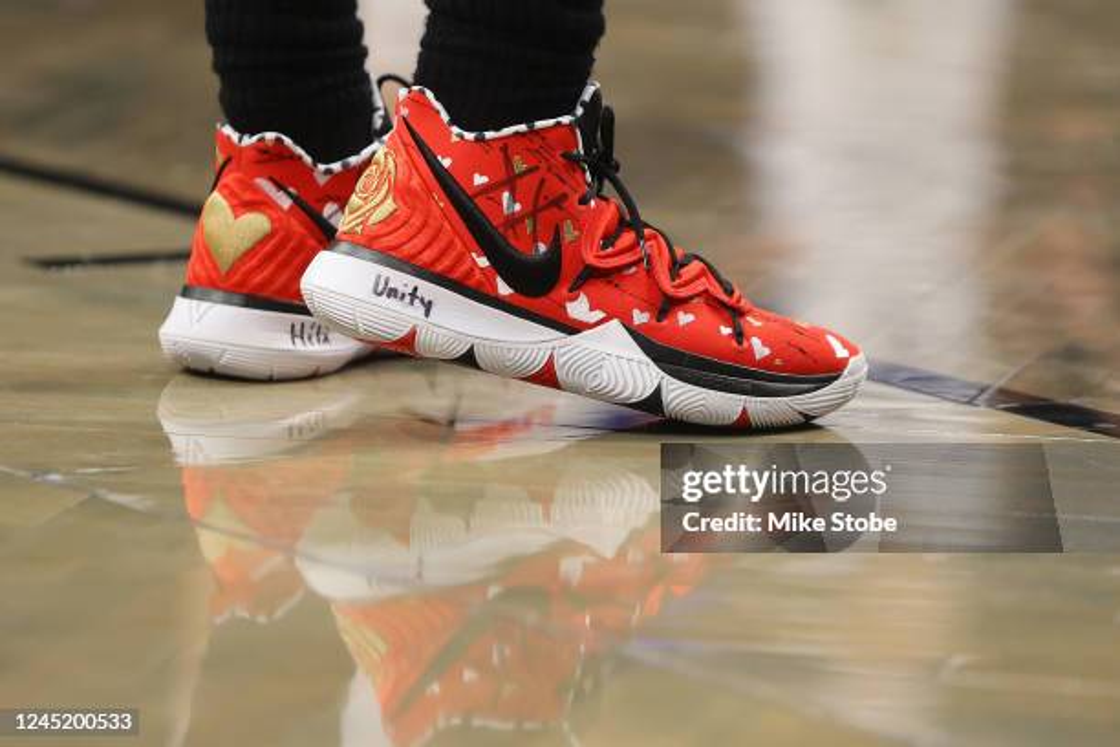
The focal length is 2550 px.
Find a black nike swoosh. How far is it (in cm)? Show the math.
Location: (493, 238)
Edges: (401, 119), (549, 290)
Size in the image = sqrt((549 - 401)**2 + (290 - 119)**2) = 226 px
Actual size ~ 11.9 cm
Distance = focal length * actual size / size in the image = 2550 * 11.9 / 226 = 134.3 cm
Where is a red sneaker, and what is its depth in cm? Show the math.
Location: (560, 279)
Edges: (357, 196), (851, 394)
Size in the image = sqrt((851 - 357)**2 + (394 - 196)**2) = 532 px
Actual size ~ 28.2 cm
Distance = focal length * actual size / size in the image = 2550 * 28.2 / 532 = 135.2 cm
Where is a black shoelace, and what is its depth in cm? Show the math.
Location: (634, 218)
Edges: (584, 145), (740, 345)
Size in the image = sqrt((740 - 584)**2 + (345 - 145)**2) = 254 px
Actual size ~ 13.7 cm
Distance = focal length * actual size / size in the image = 2550 * 13.7 / 254 = 137.5 cm
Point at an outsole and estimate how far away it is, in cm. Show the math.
Location: (538, 350)
Edges: (302, 290), (840, 405)
Size in the image = sqrt((840 - 302)**2 + (405 - 290)**2) = 550 px
Actual size ~ 29.2 cm
Distance = focal length * actual size / size in the image = 2550 * 29.2 / 550 = 135.4 cm
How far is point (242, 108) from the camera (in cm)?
146.3
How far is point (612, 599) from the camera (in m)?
1.10
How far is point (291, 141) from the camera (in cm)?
146.2
